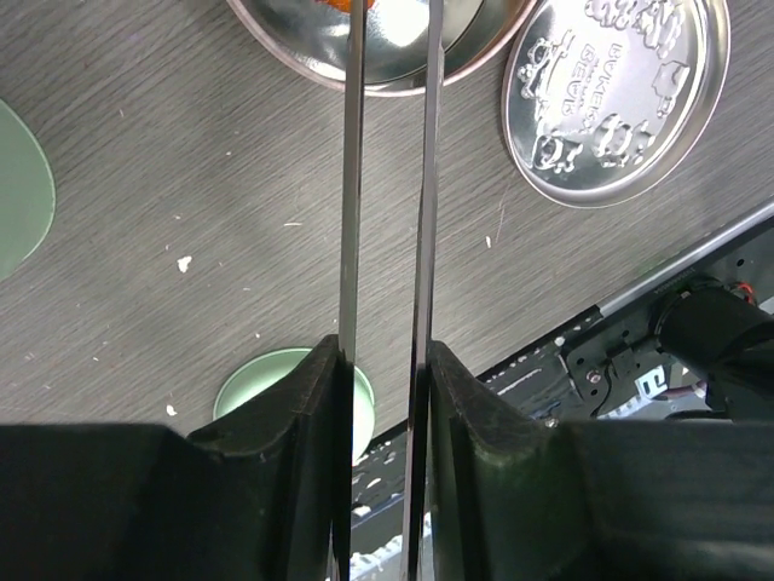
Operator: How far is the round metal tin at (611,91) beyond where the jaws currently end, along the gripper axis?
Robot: 18.4 centimeters from the fingertips.
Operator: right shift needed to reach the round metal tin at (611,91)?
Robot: Yes.
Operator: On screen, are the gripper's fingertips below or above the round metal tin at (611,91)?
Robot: The gripper's fingertips appear below the round metal tin at (611,91) in the frame.
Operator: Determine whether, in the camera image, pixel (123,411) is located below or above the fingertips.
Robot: In the camera image, pixel (123,411) is below the fingertips.
